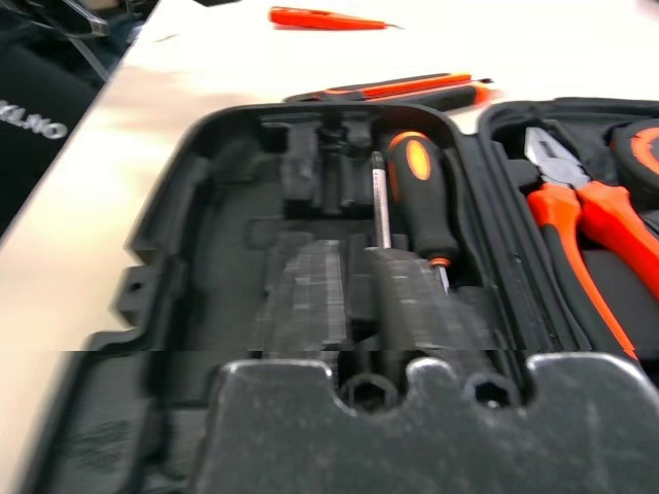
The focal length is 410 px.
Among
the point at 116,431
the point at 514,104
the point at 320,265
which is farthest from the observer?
the point at 514,104

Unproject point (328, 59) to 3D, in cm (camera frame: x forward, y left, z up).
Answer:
(32.6, -0.2, 14.6)

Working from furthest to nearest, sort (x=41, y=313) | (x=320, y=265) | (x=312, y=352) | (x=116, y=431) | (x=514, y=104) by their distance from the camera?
1. (x=514, y=104)
2. (x=41, y=313)
3. (x=116, y=431)
4. (x=320, y=265)
5. (x=312, y=352)

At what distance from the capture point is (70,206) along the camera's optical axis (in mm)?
211

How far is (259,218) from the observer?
0.19 meters

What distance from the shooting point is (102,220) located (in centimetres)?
20.5

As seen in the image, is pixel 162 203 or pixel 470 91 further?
pixel 470 91

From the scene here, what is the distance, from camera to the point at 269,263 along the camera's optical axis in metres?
0.17

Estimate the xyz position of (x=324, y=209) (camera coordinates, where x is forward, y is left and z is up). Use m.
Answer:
(0.190, 0.001, 0.016)

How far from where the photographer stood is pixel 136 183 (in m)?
0.22

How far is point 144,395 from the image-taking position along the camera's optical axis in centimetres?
12.7

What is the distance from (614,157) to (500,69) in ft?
0.48

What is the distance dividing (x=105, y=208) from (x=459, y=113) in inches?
8.82

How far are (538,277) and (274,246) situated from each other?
10.3 cm

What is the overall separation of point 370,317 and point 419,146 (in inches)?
4.88

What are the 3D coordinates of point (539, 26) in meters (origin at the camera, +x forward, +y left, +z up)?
(0.371, -0.192, 0.197)

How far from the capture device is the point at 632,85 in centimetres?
30.0

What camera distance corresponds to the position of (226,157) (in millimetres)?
213

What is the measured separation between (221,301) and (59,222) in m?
0.10

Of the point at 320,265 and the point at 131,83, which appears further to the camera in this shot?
the point at 131,83

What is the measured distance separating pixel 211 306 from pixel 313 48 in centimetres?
25.9

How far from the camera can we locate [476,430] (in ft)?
0.15

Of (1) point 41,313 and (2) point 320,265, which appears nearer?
(2) point 320,265
